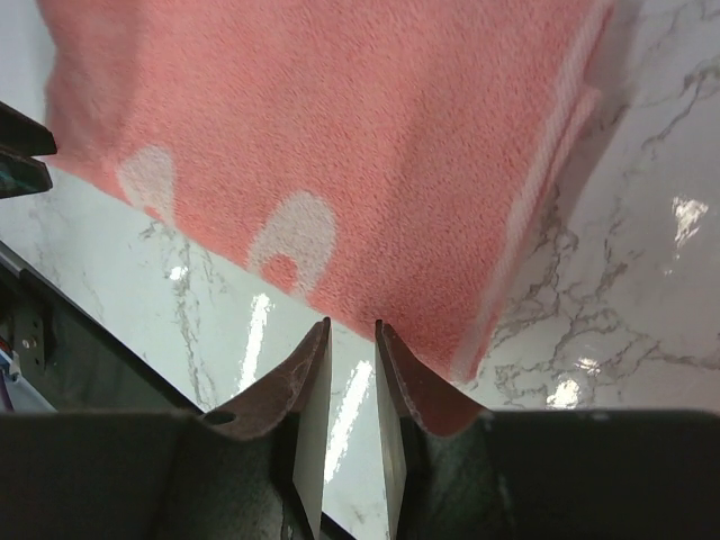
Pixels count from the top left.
how far away is the point at (273, 376) from the camera in this shot
In millimeters, please.

97

please estimate depth for the point at (376, 163)
In millimeters, please.

151

I need to know: is the point at (62, 294) nearer the camera than the point at (388, 46) is? Write 1 for yes and 0 for no.

0

The point at (199, 19) from the point at (273, 376), distance, in millimeters?

152

How much distance separates the camera from the point at (171, 264), in millimeters?

259

Find which of the point at (657, 127) and the point at (199, 19) lies farther from the camera.

point at (199, 19)

How far does the point at (62, 294) sit from the point at (376, 163), in millimeters?

314

